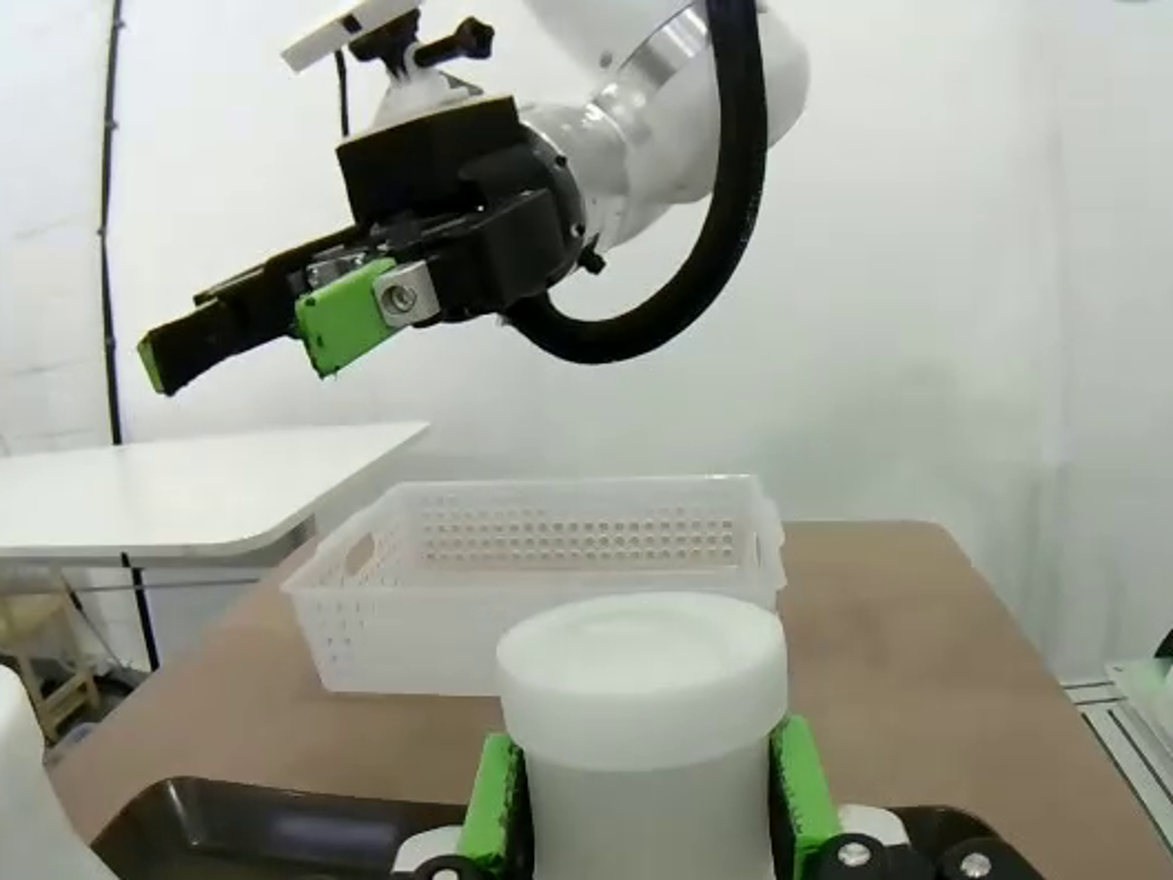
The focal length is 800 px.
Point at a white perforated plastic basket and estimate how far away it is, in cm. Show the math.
Position in the image: (406, 599)
Opposite edges: (284, 591), (783, 580)
Apparent size = sqrt((783 - 284)**2 + (591 - 580)**2) = 499 px
Actual size ~ 28.3 cm
Distance from the camera = focal length * actual size / apparent size = 800 * 28.3 / 499 = 45.4 cm
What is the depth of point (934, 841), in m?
0.292
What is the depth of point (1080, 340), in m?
1.210
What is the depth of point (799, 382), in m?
1.304
